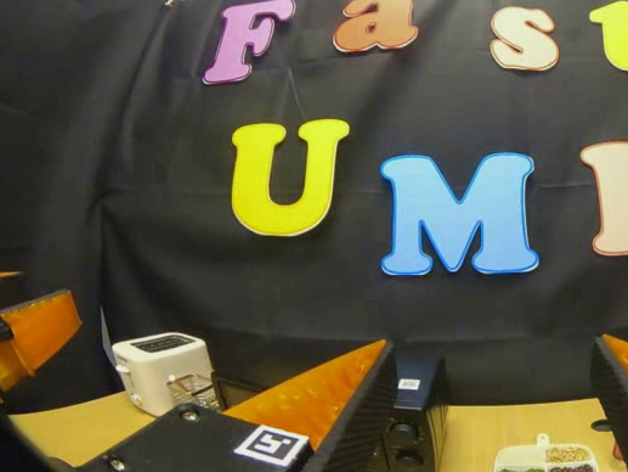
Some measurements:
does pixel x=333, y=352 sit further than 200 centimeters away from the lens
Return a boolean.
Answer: False
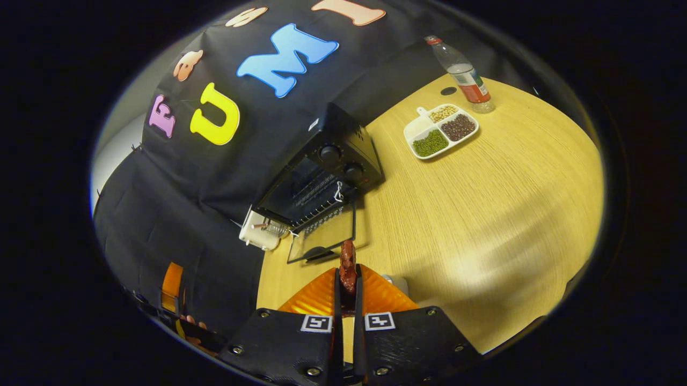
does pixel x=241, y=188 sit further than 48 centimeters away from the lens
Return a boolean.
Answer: True
